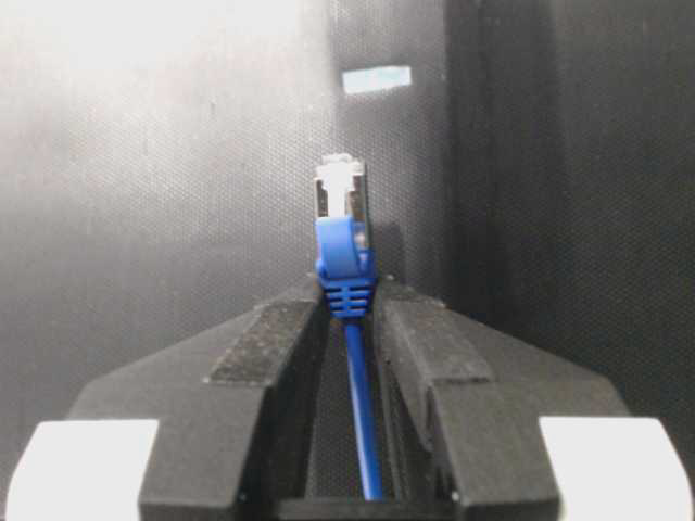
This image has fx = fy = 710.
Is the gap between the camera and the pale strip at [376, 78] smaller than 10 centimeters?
No
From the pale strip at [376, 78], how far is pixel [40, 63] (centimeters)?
9 centimeters
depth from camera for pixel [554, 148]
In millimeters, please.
175 millimeters
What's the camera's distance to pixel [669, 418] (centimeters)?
16 centimeters
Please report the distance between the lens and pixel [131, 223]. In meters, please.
0.19 meters
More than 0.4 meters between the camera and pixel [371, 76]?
No
